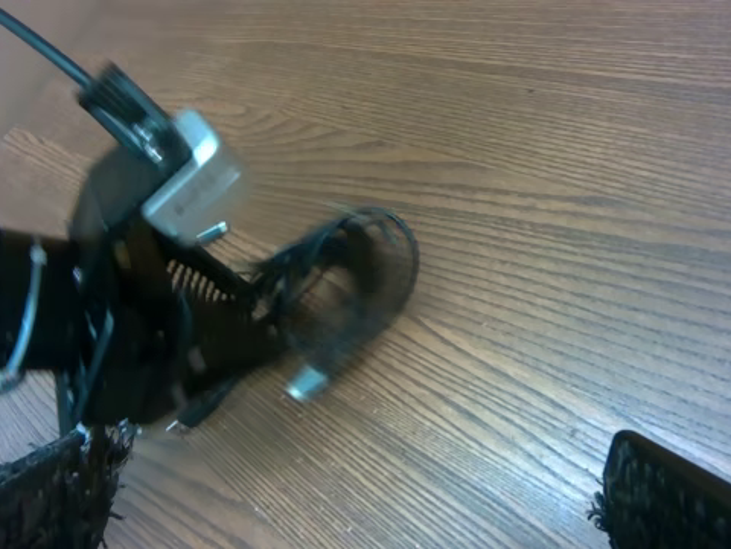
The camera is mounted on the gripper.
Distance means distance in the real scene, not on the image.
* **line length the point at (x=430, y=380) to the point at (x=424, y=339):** 1 inch
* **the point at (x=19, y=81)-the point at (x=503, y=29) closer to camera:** the point at (x=503, y=29)
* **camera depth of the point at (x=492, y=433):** 11 inches
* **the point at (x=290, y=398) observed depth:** 14 inches
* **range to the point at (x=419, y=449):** 12 inches
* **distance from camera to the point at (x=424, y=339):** 13 inches
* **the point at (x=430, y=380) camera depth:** 12 inches
